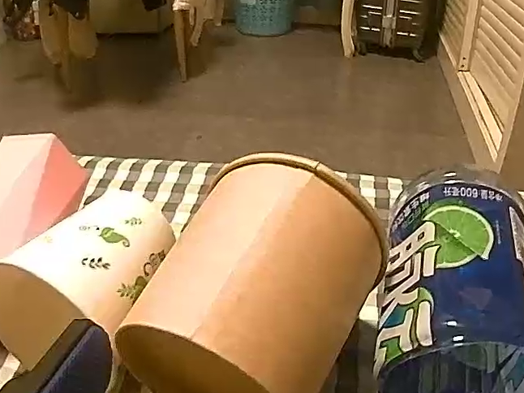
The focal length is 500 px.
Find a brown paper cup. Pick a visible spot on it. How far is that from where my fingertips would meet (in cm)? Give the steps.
Where the fingertips would meet: pixel (325, 321), depth ~ 12.9 cm
Brown paper cup: pixel (242, 320), depth ~ 14.7 cm
Forward = object depth - fingertip depth = 14.7 - 12.9 = 1.8 cm
Right of the fingertips ~ -2.5 cm
Down from the fingertips ~ 0.5 cm
Distance = sqrt(forward**2 + right**2 + down**2) = sqrt(1.8**2 + (-2.5)**2 + 0.5**2) = 3.1 cm
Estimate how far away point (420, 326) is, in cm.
16.2
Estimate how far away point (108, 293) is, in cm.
17.6
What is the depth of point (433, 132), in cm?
155.1
